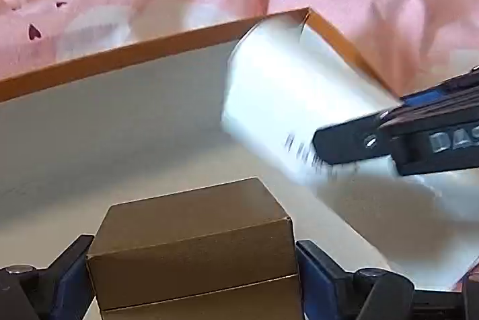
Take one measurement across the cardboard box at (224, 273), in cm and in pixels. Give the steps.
Real span ≈ 5.4 cm
Edge pixels: (97, 298), (295, 260)
Apparent span = √((295 − 97)² + (298 − 260)²) = 202 px
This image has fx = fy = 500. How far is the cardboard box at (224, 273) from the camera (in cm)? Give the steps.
Distance = focal length × real span ÷ apparent span = 500 × 5.4 ÷ 202 = 13.4 cm
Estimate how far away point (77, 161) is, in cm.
35.5
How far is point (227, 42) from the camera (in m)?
0.341
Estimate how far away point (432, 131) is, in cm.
14.3
